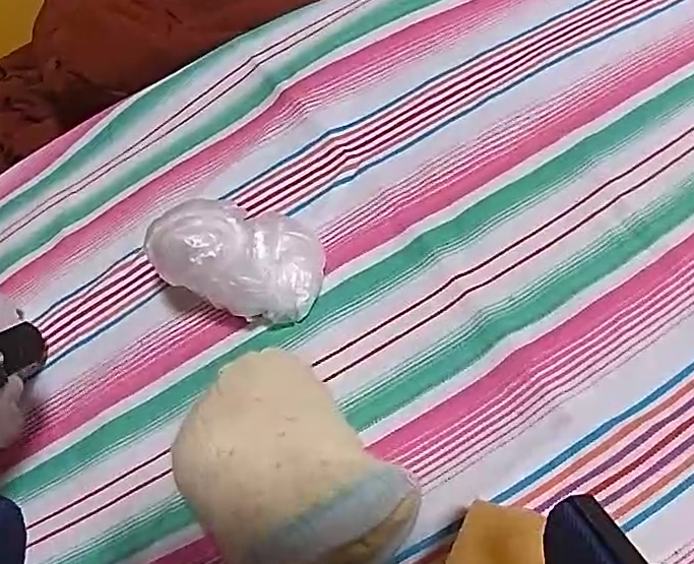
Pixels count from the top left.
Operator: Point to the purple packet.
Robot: I can't spot any purple packet.
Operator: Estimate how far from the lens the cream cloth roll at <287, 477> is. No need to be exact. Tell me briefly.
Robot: Looks like 0.16 m.
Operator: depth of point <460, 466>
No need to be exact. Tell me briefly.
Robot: Approximately 0.19 m.
